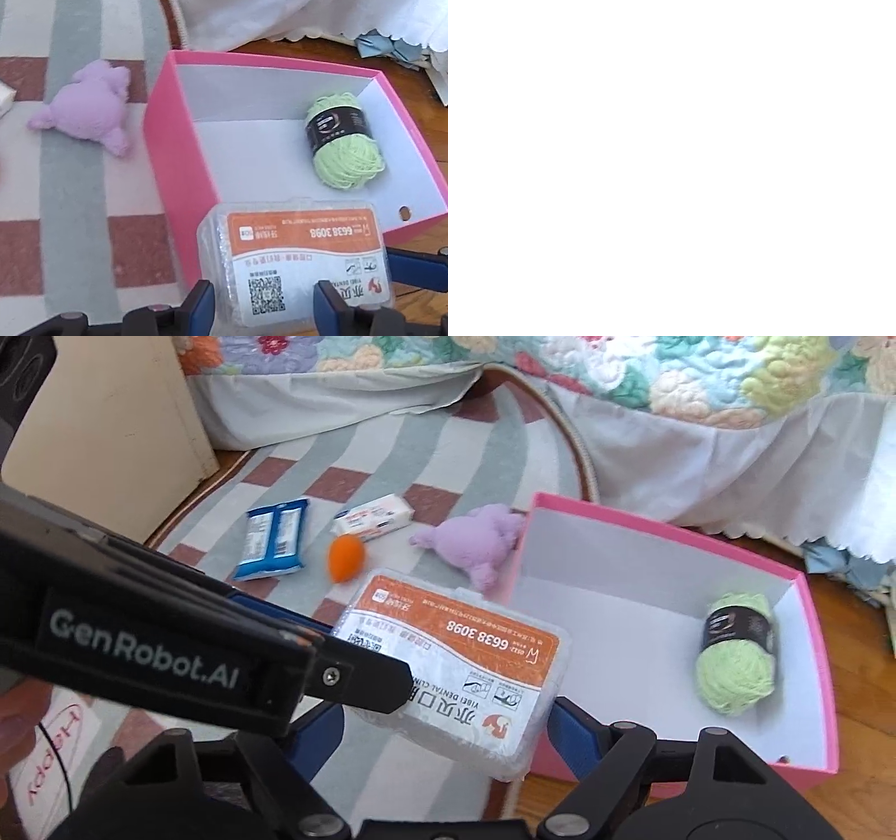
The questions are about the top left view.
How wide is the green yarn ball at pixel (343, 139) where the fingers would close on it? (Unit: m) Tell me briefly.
About 0.075 m across.
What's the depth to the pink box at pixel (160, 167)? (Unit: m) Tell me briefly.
Estimated at 0.368 m.
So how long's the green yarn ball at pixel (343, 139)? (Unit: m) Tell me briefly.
It's about 0.121 m long.
